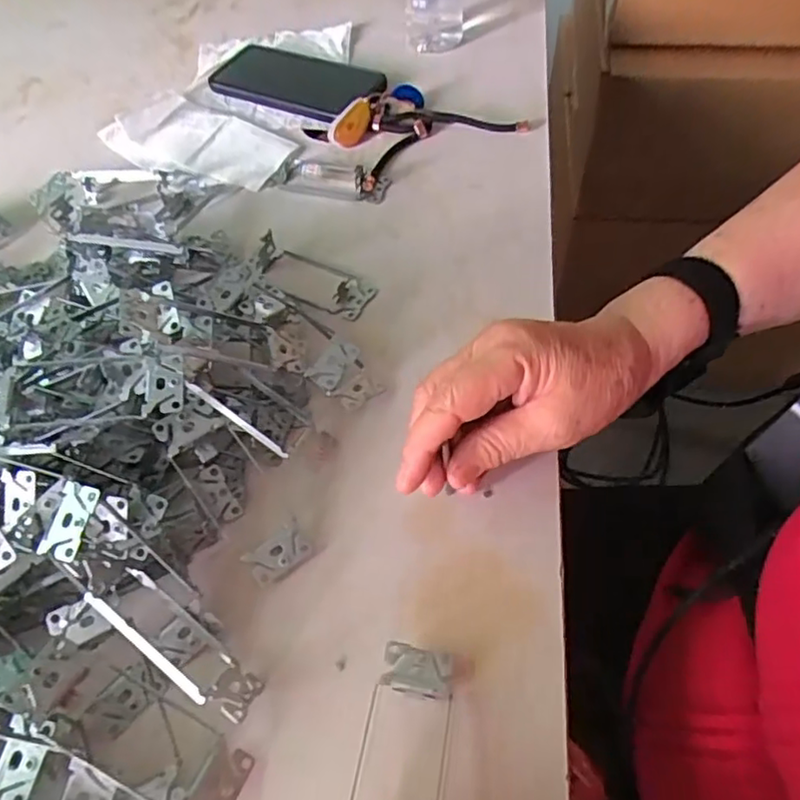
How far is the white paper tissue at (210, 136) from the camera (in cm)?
54.5
